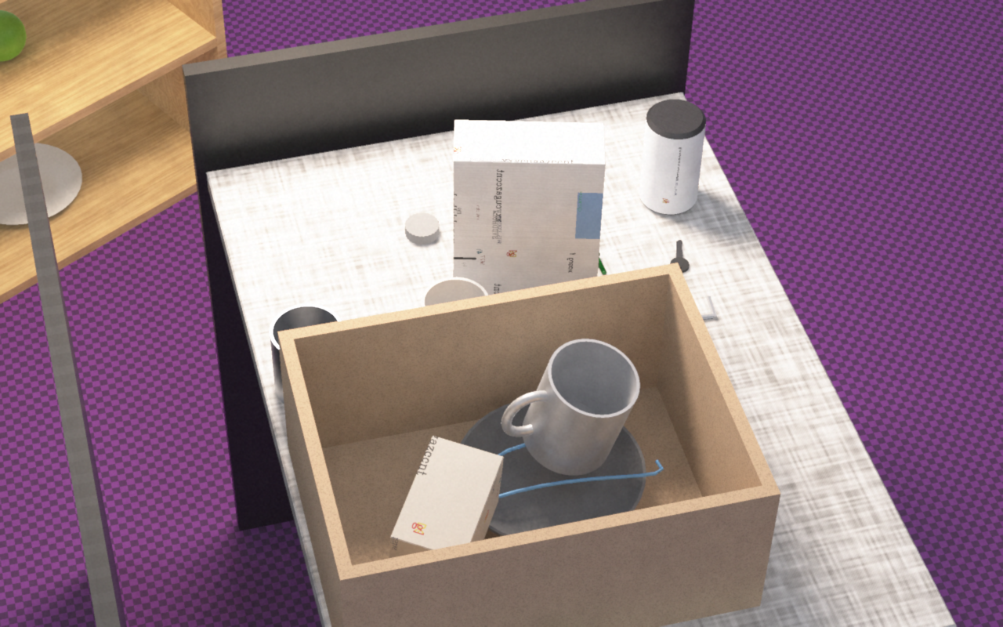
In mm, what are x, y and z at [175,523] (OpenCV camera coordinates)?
(-456, 293, 2892)

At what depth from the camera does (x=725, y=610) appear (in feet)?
6.43

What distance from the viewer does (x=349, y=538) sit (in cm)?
201.4

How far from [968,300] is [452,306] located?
4.736ft

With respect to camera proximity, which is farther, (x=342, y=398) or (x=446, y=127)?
(x=446, y=127)

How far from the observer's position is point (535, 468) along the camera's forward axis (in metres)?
2.07

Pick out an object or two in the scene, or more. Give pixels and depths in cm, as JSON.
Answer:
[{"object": "mug", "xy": [588, 390], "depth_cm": 203.7}, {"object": "box", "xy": [448, 499], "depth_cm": 189.3}]

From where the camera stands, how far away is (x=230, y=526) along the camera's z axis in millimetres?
2890

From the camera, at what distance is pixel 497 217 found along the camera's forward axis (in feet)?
6.98

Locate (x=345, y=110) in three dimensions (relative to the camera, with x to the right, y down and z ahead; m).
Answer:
(-0.180, -0.234, 2.391)

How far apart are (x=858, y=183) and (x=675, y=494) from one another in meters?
1.46

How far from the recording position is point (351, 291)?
2249 millimetres

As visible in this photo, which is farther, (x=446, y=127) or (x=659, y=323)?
(x=446, y=127)

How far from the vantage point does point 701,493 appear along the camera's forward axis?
205.7 centimetres

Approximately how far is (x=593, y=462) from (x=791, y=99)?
1679mm

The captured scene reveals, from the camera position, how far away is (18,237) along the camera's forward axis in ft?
10.68

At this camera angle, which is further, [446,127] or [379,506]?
[446,127]
